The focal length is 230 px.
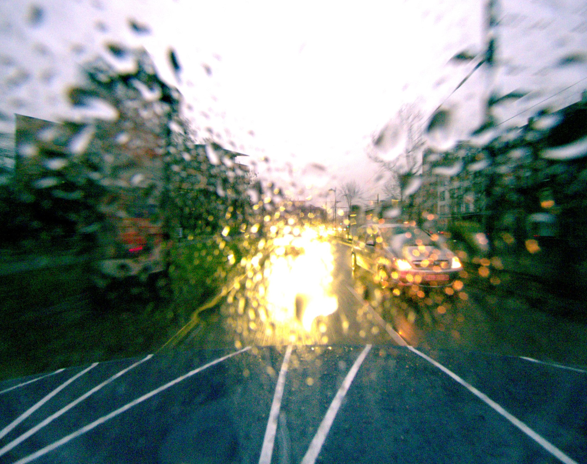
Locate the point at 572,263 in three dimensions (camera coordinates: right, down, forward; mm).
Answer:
(5518, 609, 4689)

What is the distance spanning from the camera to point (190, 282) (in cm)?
641

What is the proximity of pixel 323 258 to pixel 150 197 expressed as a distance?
367 inches

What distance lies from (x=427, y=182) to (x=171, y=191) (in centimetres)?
7447

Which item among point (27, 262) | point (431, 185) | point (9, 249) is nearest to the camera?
point (27, 262)

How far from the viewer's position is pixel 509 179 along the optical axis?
135 feet

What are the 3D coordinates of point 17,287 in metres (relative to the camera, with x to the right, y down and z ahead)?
(-6.52, 1.30, 5.44)

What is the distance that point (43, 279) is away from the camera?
6.18m

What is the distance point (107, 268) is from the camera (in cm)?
787

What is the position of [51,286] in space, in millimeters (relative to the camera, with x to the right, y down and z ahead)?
(-5934, 1327, 5649)

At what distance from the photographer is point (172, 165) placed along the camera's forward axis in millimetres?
4559

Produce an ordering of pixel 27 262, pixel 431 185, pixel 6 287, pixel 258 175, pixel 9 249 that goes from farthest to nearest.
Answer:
pixel 431 185, pixel 258 175, pixel 9 249, pixel 27 262, pixel 6 287

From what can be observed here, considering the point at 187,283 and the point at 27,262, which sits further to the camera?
the point at 27,262

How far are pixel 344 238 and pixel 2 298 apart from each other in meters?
22.7

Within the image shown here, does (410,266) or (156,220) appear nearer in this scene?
(156,220)

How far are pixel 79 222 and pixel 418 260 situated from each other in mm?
27121

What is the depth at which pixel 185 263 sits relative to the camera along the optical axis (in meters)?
9.49

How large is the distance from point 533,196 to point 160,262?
171 ft

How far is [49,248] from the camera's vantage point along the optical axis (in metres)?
11.7

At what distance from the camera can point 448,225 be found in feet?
188

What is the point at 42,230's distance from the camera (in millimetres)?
15868

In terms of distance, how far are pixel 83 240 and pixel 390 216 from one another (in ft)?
60.3

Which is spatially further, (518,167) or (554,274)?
(518,167)
